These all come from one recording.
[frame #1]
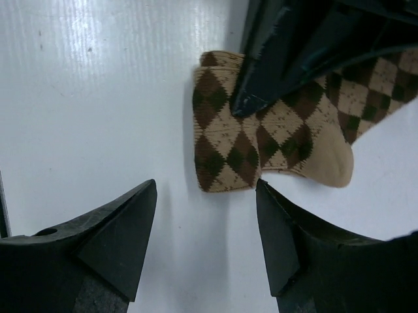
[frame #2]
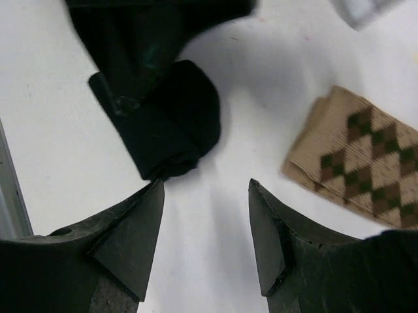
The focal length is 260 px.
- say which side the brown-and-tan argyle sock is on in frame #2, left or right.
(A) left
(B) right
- B
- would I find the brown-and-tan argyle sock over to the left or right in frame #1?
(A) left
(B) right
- B
